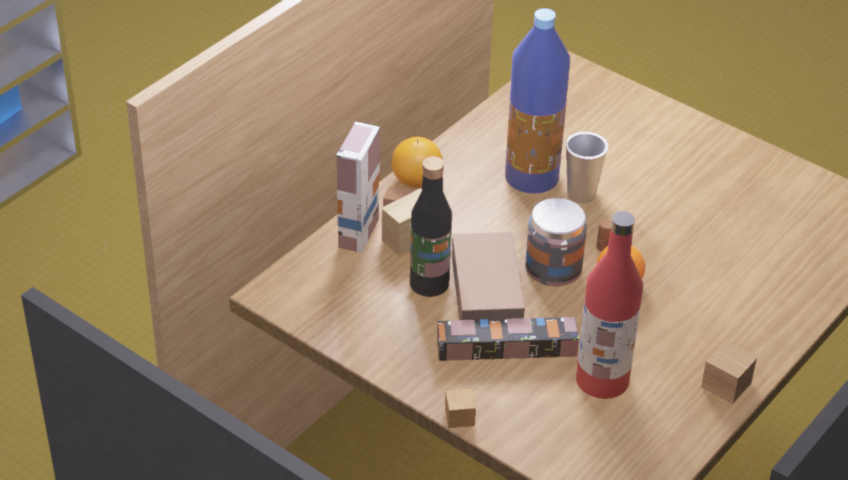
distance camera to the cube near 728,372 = 237 centimeters
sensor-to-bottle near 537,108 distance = 262 centimeters
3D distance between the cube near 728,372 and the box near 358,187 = 60 centimeters
